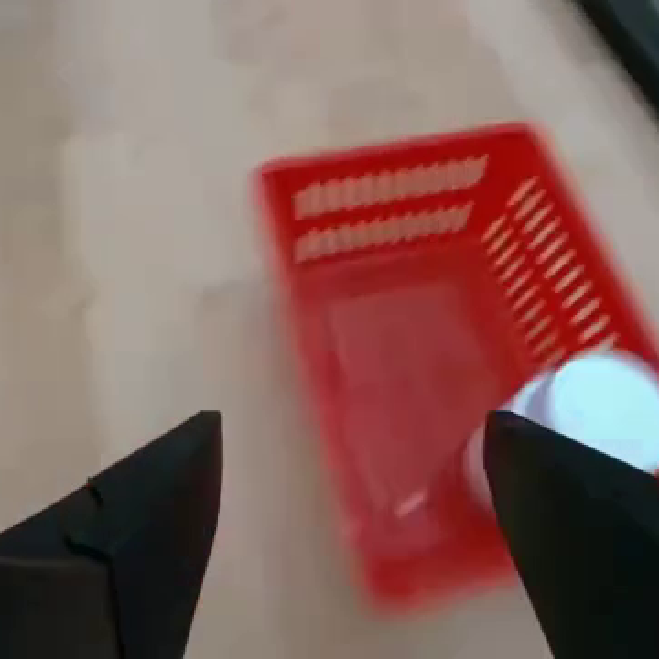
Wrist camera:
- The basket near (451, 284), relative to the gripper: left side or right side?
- right
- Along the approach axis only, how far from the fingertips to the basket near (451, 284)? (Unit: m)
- 0.152 meters
